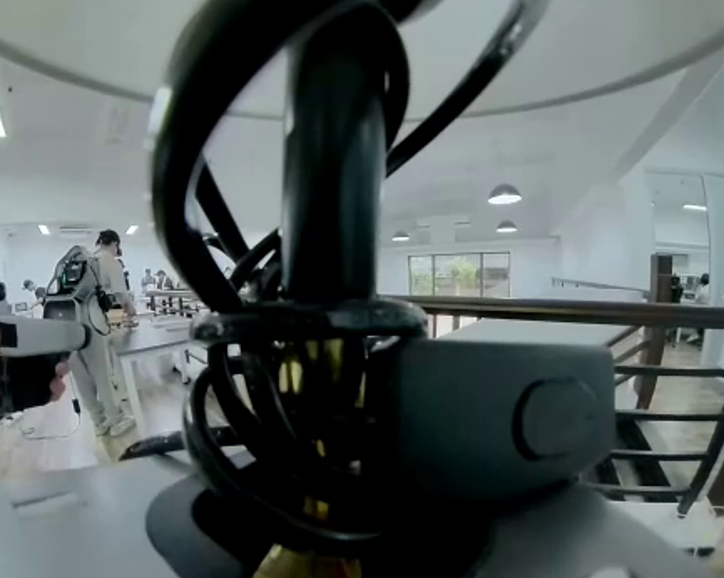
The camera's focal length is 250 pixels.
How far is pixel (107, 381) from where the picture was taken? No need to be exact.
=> approximately 1.1 m
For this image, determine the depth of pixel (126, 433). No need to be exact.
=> approximately 1.2 m
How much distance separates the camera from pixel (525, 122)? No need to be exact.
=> approximately 3.2 m
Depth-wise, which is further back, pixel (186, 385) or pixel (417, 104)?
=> pixel (417, 104)
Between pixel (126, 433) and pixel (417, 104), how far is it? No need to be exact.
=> approximately 5.0 m
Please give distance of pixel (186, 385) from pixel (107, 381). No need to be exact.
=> approximately 1.2 m
